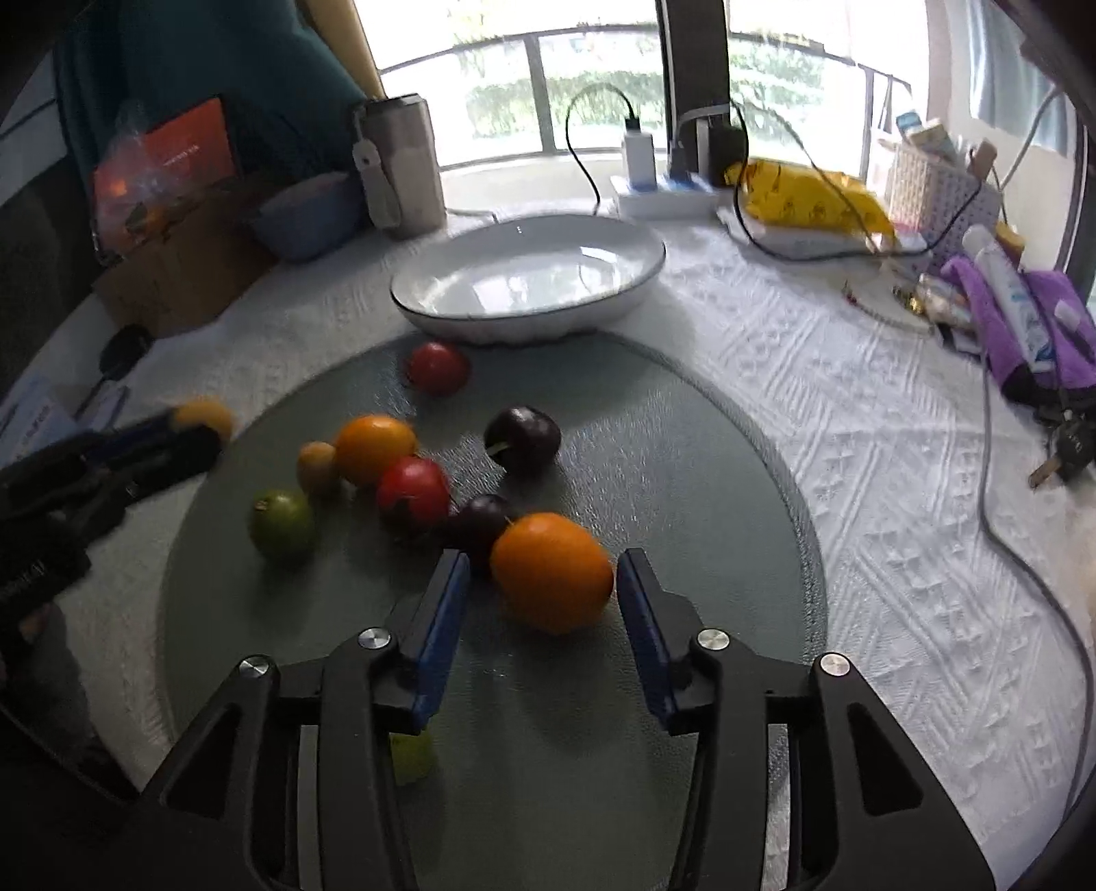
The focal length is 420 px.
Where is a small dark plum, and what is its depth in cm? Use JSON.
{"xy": [480, 525], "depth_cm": 13.2}
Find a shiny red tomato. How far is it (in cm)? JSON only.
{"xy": [413, 492], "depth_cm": 14.0}
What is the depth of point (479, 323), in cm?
19.6
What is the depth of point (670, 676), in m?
0.069
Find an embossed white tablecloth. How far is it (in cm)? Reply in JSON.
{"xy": [788, 384], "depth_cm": 18.4}
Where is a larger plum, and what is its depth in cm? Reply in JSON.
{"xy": [522, 439], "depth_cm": 15.4}
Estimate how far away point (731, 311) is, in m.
0.230
